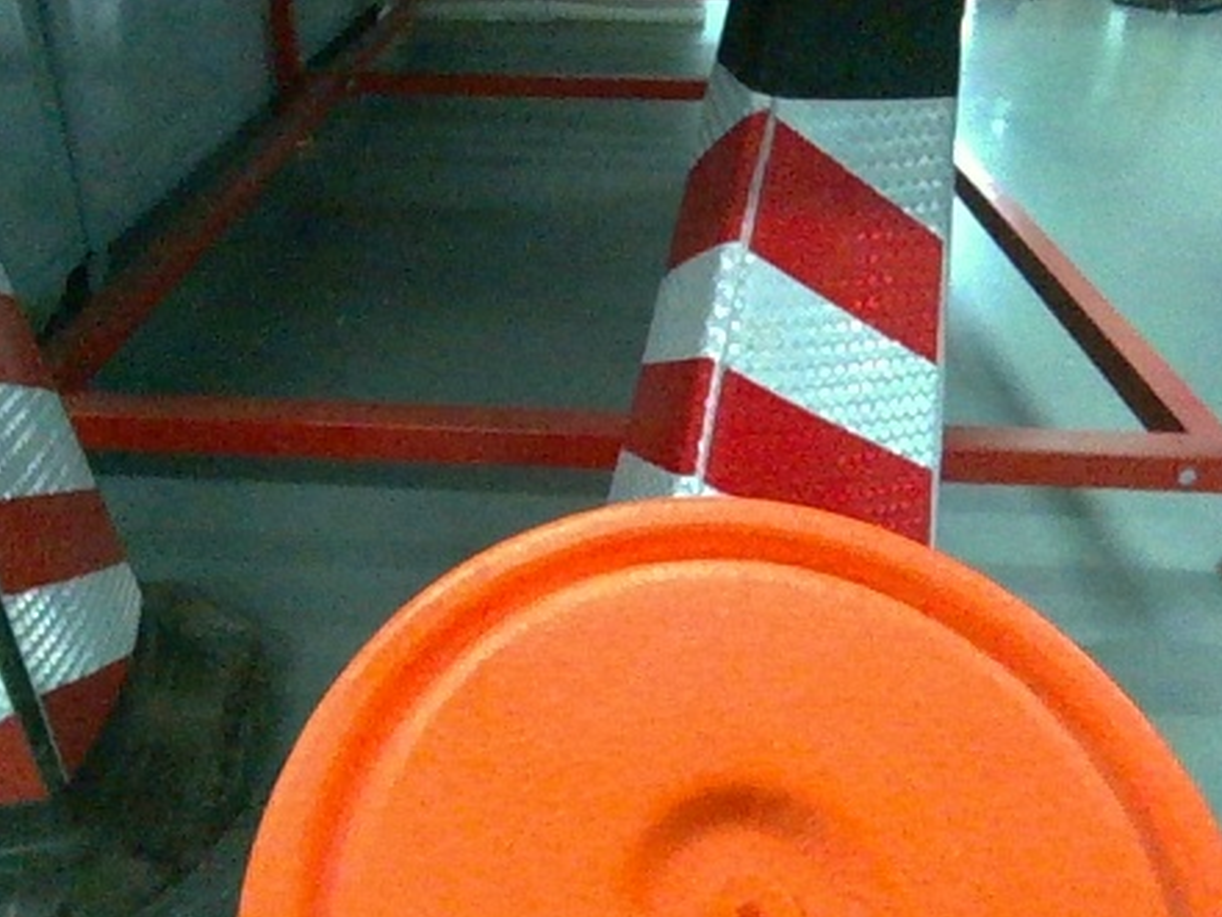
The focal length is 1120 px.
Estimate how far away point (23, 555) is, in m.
0.643
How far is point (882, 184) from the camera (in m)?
0.552
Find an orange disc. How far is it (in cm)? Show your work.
Position in the image: (763, 843)
Edges: (270, 802), (1203, 802)
Apparent size = 1203 - 270 = 933 px
Actual size ≈ 5.4 cm
Depth = focal length · actual size / apparent size = 1120 · 5.4 / 933 = 6.5 cm
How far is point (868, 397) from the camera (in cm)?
59.7
